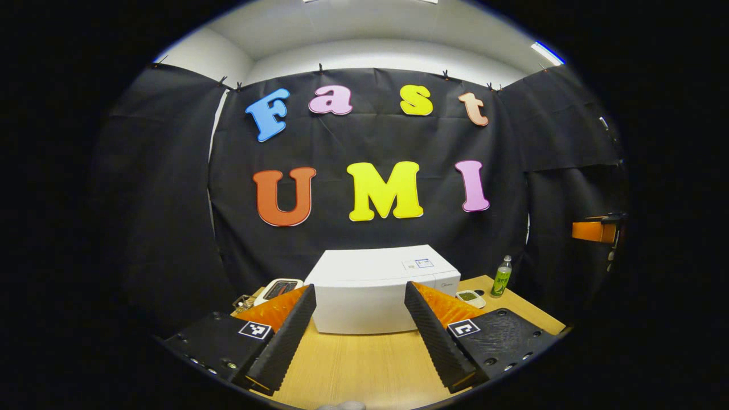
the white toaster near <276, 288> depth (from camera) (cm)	46
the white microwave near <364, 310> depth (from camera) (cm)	38
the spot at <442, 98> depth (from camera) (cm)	81
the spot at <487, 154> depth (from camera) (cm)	76
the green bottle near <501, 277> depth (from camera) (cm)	46
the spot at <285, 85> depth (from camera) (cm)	74
